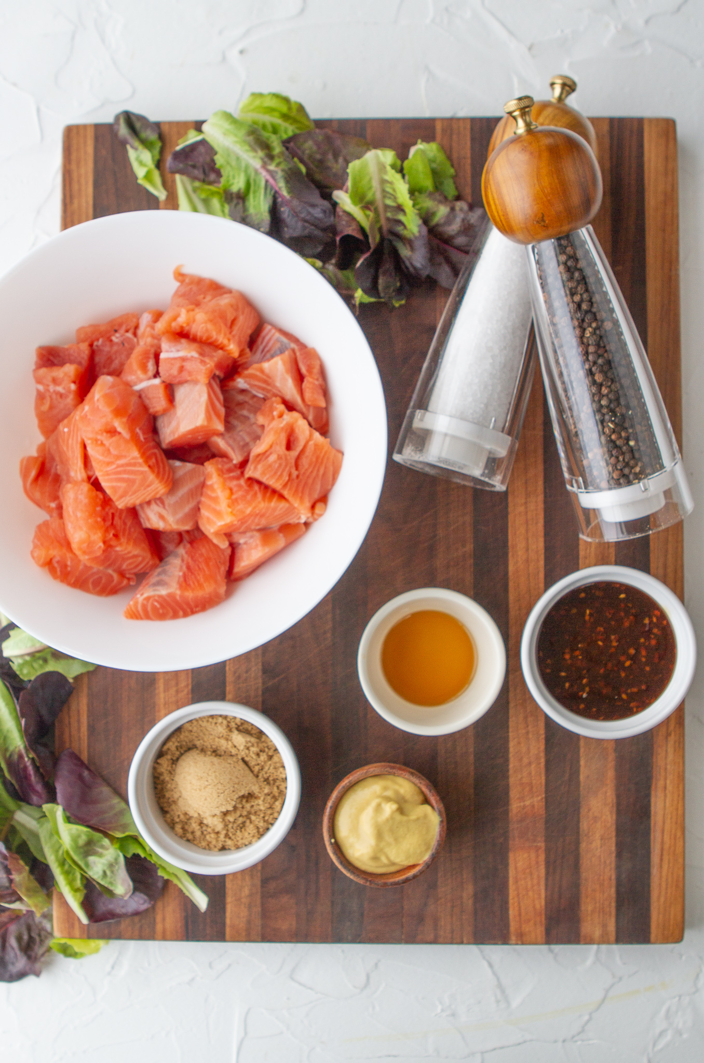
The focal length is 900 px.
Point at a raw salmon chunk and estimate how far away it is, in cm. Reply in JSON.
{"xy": [122, 444], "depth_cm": 40.3}
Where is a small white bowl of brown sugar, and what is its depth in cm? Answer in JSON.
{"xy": [215, 787], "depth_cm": 44.0}
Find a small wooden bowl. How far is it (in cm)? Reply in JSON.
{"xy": [338, 852], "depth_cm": 44.2}
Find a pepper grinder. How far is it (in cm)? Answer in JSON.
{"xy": [584, 335], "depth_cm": 41.3}
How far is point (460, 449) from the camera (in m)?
0.435
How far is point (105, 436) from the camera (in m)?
0.404
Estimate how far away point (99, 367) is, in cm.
42.8
